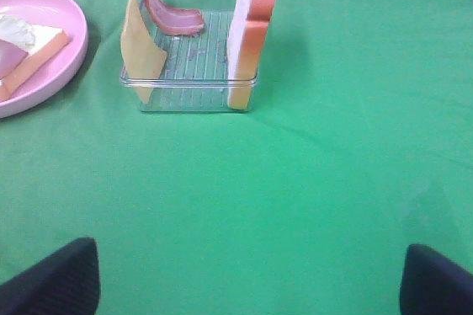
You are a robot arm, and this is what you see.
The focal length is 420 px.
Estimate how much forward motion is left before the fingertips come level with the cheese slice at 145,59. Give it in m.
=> 0.349
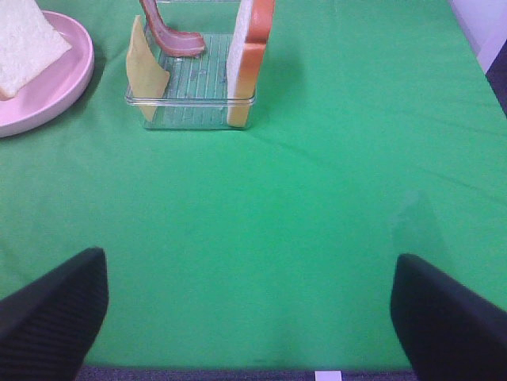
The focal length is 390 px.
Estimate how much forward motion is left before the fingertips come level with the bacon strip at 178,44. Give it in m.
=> 0.433
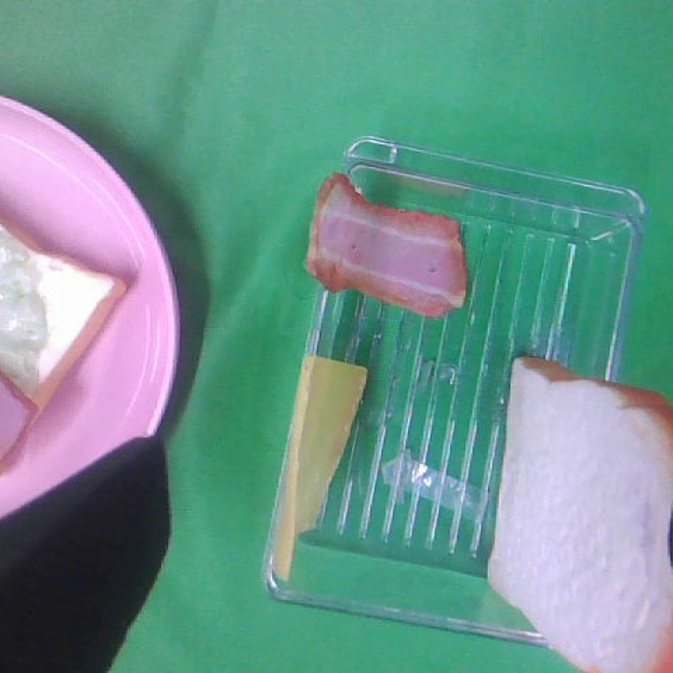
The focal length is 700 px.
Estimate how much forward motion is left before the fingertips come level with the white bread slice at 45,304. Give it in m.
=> 0.196
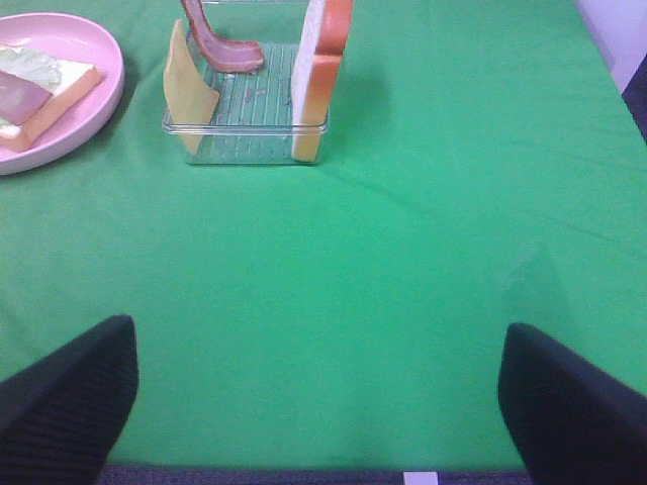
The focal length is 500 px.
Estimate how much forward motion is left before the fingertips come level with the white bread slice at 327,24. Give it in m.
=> 0.267
